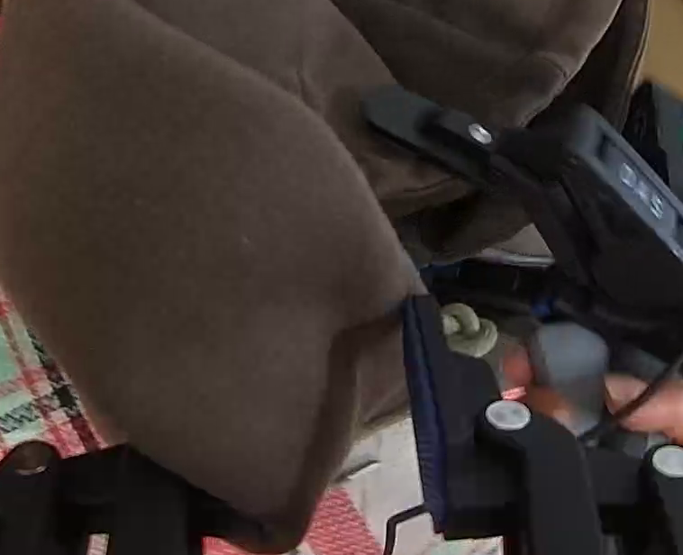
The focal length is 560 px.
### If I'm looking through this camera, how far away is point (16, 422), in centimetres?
approx. 18.1 centimetres

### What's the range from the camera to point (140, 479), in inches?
approx. 3.0 inches

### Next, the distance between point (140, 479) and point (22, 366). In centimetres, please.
approx. 14.4 centimetres

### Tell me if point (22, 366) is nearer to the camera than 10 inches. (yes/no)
yes

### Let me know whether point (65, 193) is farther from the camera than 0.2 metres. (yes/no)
no

